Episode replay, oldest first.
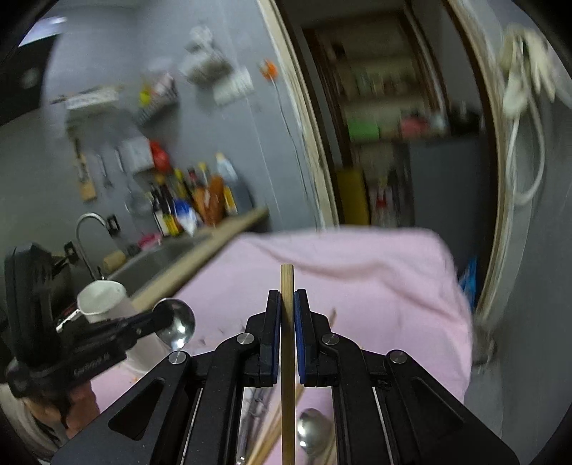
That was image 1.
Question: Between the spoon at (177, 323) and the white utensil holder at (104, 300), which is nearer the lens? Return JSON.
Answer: {"value": "spoon"}

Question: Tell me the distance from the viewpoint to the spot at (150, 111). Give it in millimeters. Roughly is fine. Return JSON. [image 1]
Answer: {"value_mm": 740}

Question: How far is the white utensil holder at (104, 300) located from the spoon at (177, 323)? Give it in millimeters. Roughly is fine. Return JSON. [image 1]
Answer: {"value_mm": 217}

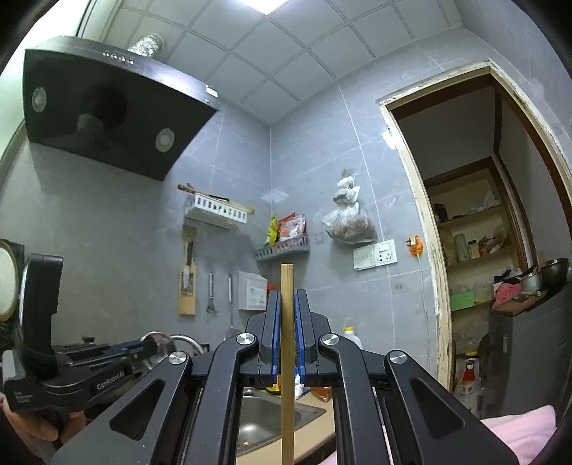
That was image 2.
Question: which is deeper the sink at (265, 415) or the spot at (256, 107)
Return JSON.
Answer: {"value": "spot at (256, 107)"}

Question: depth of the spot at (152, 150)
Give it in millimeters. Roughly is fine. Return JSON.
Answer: {"value_mm": 618}

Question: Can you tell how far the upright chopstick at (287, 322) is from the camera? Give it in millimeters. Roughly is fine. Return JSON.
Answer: {"value_mm": 109}

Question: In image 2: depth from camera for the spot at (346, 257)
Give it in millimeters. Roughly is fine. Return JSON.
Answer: {"value_mm": 854}

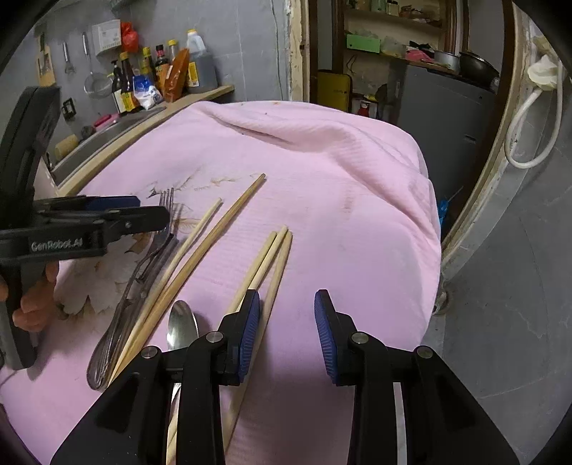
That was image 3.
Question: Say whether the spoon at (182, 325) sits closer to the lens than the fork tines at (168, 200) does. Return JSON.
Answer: {"value": true}

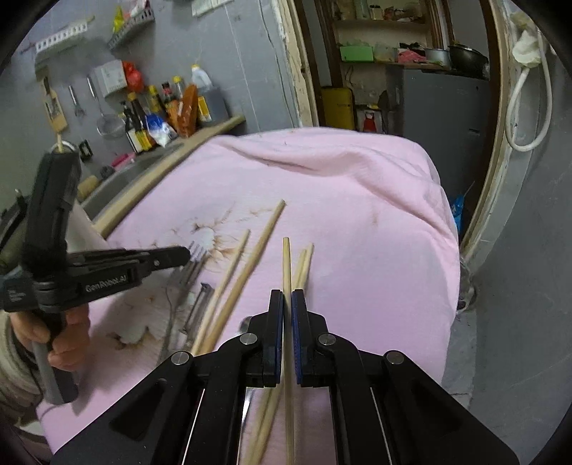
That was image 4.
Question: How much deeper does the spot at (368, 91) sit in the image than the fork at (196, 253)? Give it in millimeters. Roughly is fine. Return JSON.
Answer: {"value_mm": 1196}

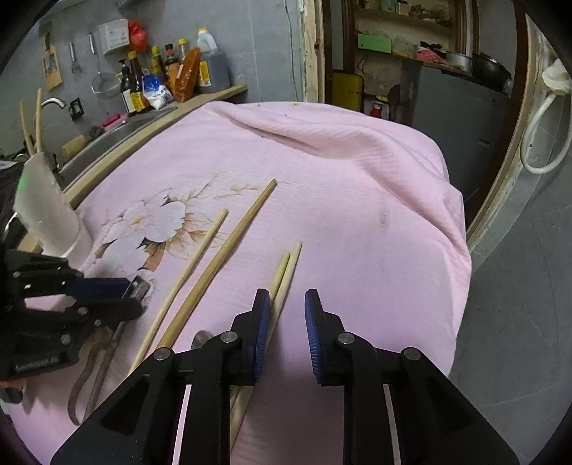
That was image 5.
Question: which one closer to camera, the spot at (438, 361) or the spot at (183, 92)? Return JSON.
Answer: {"value": "spot at (438, 361)"}

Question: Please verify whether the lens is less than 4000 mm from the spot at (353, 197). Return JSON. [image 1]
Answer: {"value": true}

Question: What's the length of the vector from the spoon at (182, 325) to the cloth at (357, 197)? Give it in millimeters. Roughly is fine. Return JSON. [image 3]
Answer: {"value_mm": 166}

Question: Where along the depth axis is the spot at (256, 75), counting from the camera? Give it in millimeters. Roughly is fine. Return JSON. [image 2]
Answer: {"value_mm": 1041}

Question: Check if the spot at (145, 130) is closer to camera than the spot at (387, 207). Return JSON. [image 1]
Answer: {"value": true}

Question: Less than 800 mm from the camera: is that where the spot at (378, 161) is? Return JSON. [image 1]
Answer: {"value": false}

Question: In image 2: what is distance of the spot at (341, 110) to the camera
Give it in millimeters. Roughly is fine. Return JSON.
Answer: {"value_mm": 1020}

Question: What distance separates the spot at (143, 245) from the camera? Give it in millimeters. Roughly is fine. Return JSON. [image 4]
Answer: {"value_mm": 265}

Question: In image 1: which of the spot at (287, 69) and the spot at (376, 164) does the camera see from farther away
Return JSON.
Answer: {"value": "spot at (376, 164)"}

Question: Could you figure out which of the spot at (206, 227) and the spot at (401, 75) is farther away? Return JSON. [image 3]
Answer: {"value": "spot at (401, 75)"}

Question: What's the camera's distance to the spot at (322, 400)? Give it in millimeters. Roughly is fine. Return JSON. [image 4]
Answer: {"value_mm": 106}

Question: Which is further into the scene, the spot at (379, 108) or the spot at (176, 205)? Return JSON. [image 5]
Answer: {"value": "spot at (379, 108)"}

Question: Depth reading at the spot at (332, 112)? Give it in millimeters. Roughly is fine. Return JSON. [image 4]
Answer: {"value_mm": 1447}

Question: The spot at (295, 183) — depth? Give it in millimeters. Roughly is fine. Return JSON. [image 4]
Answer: {"value_mm": 281}

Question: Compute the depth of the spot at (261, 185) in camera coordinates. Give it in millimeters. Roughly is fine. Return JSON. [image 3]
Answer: {"value_mm": 210}

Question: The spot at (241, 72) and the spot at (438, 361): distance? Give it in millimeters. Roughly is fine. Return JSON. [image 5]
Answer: {"value_mm": 834}

